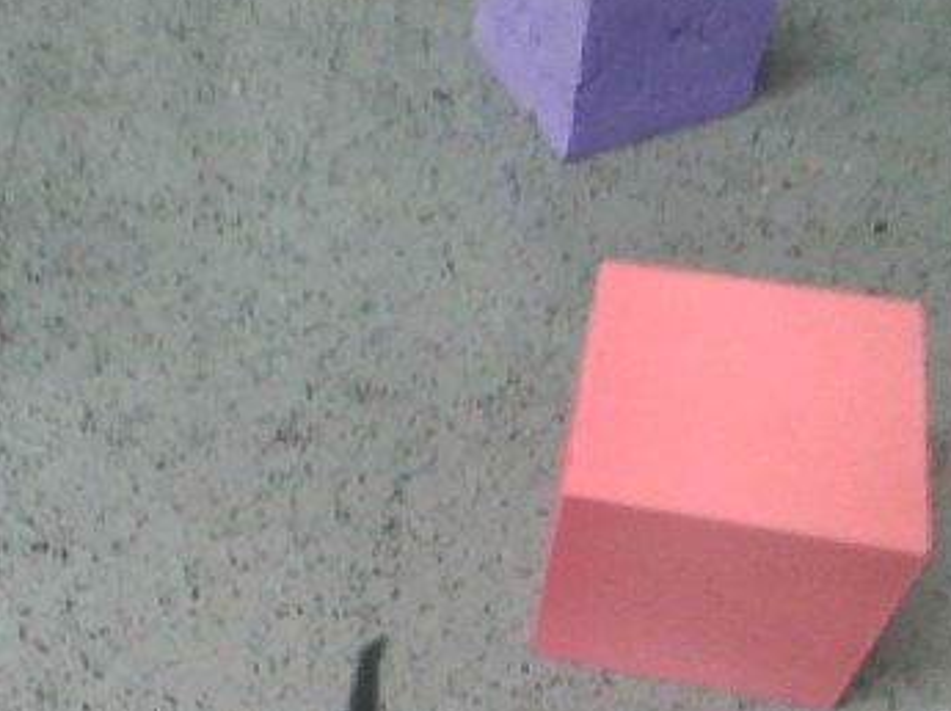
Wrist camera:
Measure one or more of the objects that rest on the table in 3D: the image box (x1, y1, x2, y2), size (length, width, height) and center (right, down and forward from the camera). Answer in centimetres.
- orange block: [535, 262, 932, 705], [6.1, 5.9, 6.0], [4.7, 2.9, 28.0] cm

